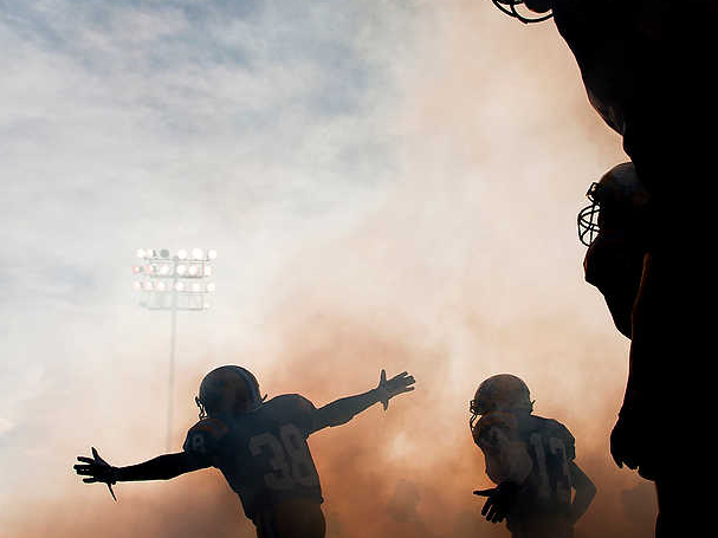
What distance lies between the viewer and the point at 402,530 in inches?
512

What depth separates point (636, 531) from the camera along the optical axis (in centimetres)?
1081

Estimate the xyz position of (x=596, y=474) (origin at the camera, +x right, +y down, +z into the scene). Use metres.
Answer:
(4.06, 3.53, 12.51)

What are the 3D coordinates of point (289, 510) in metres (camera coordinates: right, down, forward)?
(-0.60, 2.00, 5.75)

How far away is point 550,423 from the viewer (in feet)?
22.5

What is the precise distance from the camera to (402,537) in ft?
42.0

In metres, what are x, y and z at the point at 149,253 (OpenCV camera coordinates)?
(-9.22, -0.67, 28.87)

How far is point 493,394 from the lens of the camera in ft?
23.5

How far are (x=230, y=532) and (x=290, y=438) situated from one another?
9668 mm

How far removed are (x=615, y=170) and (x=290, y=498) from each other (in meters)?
4.28

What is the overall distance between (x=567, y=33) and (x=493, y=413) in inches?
184

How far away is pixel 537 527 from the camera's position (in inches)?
242

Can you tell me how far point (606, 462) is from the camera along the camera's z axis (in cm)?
1283

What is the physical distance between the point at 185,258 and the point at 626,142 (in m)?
28.6

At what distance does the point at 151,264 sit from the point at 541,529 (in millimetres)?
25850

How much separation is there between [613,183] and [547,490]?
14.7ft

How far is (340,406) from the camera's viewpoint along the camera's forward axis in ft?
23.2

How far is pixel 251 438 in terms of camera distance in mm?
6132
